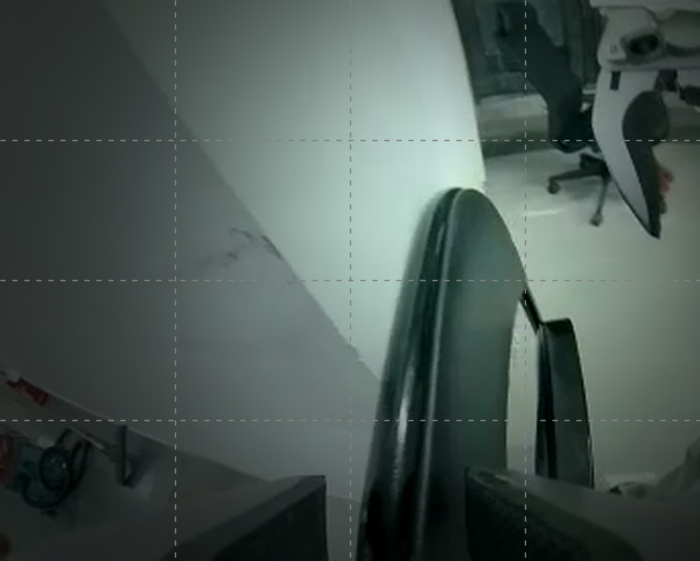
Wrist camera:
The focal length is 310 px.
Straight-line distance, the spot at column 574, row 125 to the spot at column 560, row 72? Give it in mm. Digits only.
321
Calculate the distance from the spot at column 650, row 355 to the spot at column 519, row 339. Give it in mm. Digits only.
509
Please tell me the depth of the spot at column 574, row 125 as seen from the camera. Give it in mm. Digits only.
1231
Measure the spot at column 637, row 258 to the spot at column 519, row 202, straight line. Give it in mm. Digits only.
736
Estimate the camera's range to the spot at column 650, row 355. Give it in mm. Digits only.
781
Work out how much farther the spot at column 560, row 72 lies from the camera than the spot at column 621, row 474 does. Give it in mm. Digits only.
654
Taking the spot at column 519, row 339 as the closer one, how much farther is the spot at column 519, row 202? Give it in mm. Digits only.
545
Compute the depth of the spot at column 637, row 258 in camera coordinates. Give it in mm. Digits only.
1057
